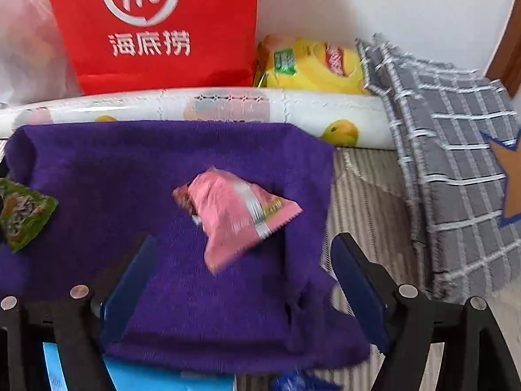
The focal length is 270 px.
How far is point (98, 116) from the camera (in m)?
0.256
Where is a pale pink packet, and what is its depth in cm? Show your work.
Location: (239, 213)
Endpoints: (207, 170), (257, 243)
Size in pixels = sqrt((257 - 207)**2 + (243 - 170)**2) = 88 px
True size ~ 6.4 cm
Depth = focal length * true size / size in pixels = 270 * 6.4 / 88 = 19.6 cm
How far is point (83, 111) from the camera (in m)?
0.255
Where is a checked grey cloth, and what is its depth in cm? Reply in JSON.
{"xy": [440, 107], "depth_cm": 26.2}
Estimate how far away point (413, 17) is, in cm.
31.1
